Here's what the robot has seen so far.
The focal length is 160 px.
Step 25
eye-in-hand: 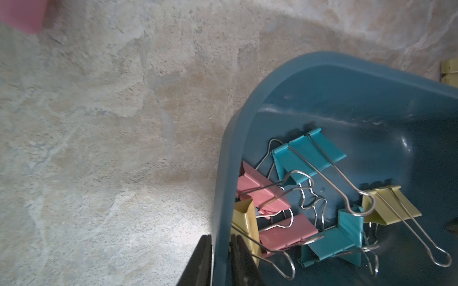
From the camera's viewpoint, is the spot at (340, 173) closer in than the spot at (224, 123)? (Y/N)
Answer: N
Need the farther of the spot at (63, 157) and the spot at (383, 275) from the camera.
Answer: spot at (383, 275)
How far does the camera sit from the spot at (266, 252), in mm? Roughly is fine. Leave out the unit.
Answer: 130
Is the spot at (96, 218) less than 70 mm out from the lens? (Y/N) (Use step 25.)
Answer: N
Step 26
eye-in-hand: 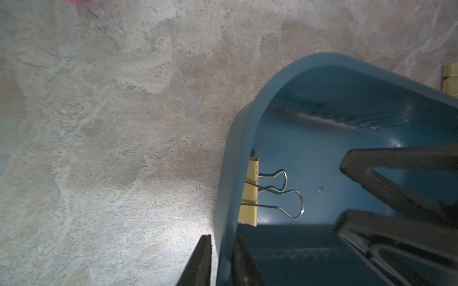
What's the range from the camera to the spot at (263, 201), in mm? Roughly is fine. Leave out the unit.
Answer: 148
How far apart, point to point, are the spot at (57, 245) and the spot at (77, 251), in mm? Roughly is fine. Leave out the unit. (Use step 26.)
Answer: 13
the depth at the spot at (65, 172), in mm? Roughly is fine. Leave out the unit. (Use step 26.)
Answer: 108
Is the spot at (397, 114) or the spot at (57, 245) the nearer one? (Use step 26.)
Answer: spot at (57, 245)
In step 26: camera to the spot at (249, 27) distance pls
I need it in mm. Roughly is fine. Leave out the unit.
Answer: 125
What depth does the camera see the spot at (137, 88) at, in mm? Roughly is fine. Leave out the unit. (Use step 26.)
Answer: 112
